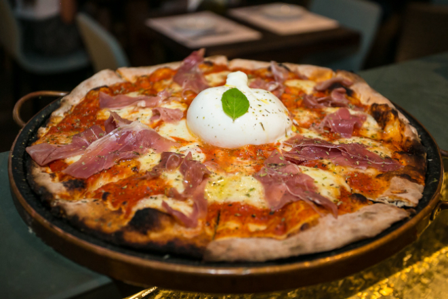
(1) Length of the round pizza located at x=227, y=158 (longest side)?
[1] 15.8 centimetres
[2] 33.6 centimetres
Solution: 2
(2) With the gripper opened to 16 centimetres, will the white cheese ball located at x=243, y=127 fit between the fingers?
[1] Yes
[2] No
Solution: 1
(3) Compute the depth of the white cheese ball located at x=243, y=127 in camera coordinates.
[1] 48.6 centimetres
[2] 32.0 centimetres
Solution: 1
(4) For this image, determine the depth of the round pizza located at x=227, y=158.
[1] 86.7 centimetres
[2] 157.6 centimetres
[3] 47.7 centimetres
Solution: 3
